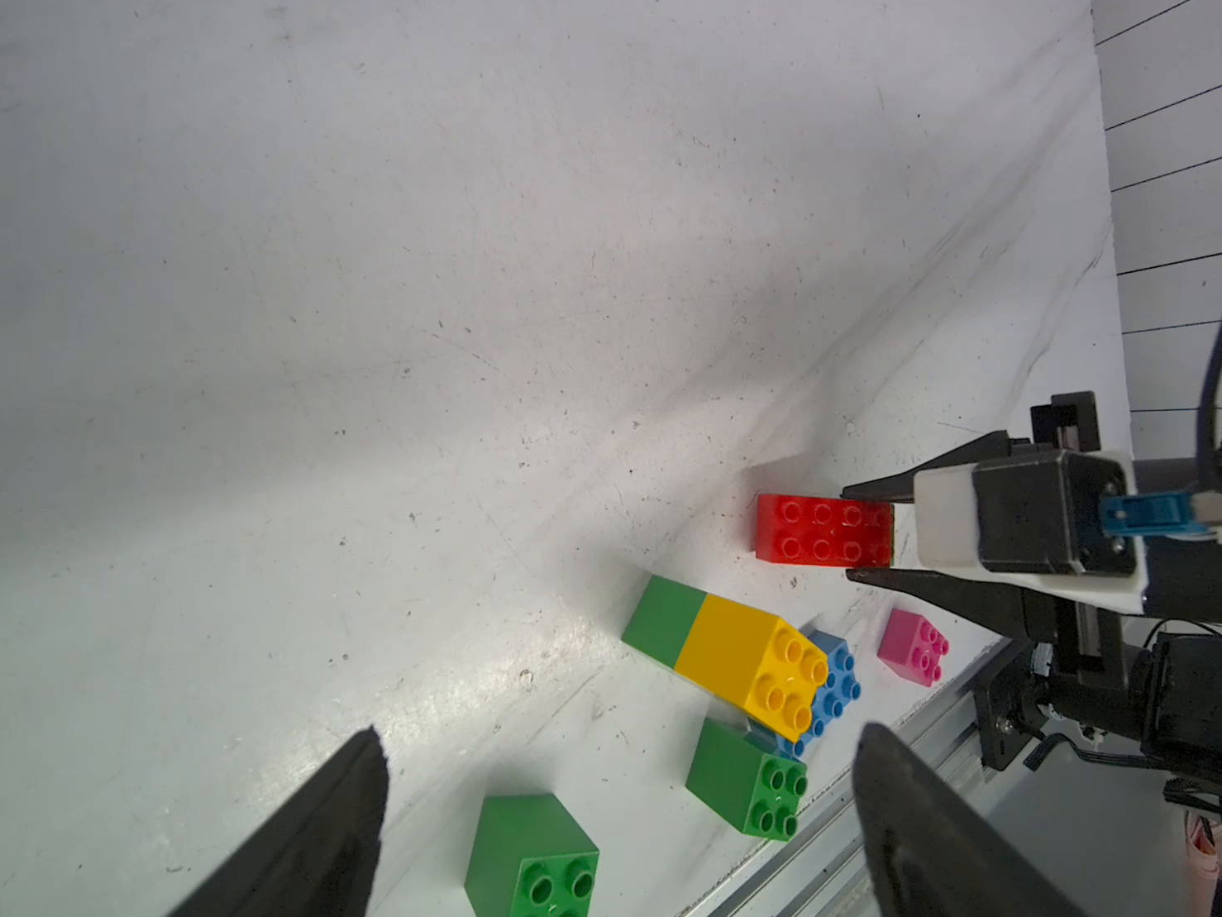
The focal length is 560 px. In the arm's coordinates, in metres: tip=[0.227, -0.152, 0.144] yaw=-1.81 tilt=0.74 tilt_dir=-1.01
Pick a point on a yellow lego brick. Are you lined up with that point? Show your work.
Yellow lego brick: at (749, 657)
Where the gripper would land if lowered vertically: (409, 597)
Offset right in the picture ≈ 0.097 m
Offset up in the picture ≈ -0.017 m
Picture right, in the arm's axes = (cos(yaw), sin(yaw)) = (cos(-1.81), sin(-1.81)) = (-0.237, -0.972)
Picture up, in the arm's axes = (-sin(yaw), cos(yaw)) = (0.972, -0.237)
Move = offset right × picture right + offset up × picture up = 0.097 × (-0.237, -0.972) + (-0.017) × (0.972, -0.237) = (-0.040, -0.090) m
New position = tip + move = (0.227, -0.152) + (-0.040, -0.090) = (0.187, -0.242) m
Length of the move = √((-0.040)² + (-0.090)²) = 0.098 m
Lined up (within 0.02 m)? 0.098 ≥ 0.02, so no
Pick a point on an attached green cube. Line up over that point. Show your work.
Attached green cube: at (672, 603)
Where the gripper would land if lowered vertically: (409, 597)
Offset right in the picture ≈ 0.103 m
Offset up in the picture ≈ -0.010 m
Picture right, in the arm's axes = (cos(yaw), sin(yaw)) = (cos(-1.81), sin(-1.81)) = (-0.237, -0.972)
Picture up, in the arm's axes = (-sin(yaw), cos(yaw)) = (0.972, -0.237)
Move = offset right × picture right + offset up × picture up = 0.103 × (-0.237, -0.972) + (-0.010) × (0.972, -0.237) = (-0.034, -0.098) m
New position = tip + move = (0.227, -0.152) + (-0.034, -0.098) = (0.193, -0.250) m
Length of the move = √((-0.034)² + (-0.098)²) = 0.104 m
Lined up before the move (within 0.02 m)? 0.104 ≥ 0.02, so no
